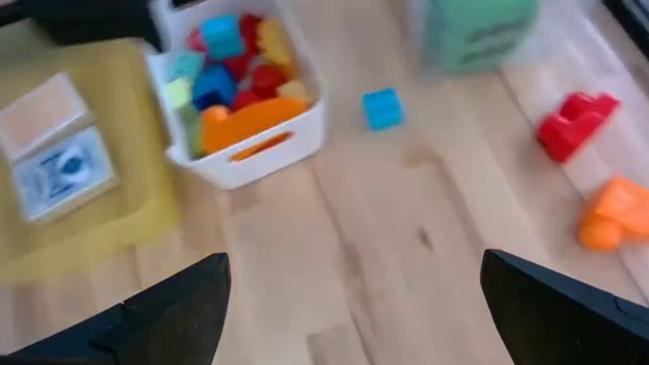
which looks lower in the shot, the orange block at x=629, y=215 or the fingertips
The fingertips.

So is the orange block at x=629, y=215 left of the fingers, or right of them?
Right.

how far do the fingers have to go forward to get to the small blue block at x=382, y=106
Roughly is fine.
11 inches.

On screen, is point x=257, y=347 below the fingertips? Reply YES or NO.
YES.

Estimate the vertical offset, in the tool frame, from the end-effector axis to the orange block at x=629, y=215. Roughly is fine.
Down: 2 inches.

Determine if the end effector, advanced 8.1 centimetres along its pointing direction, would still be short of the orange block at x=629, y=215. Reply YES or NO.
YES.

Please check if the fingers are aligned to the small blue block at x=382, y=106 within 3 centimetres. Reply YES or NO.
NO.

